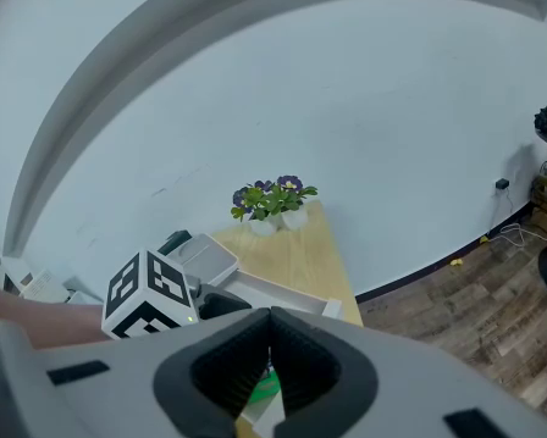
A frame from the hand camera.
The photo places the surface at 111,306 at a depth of 11.5 cm.
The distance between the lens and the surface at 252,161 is 60.5 cm.
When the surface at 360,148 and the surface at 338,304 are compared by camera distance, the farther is the surface at 360,148.
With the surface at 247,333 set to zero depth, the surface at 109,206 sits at 60.9 cm.
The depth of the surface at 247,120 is 54.2 cm.
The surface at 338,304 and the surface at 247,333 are 16.8 cm apart.
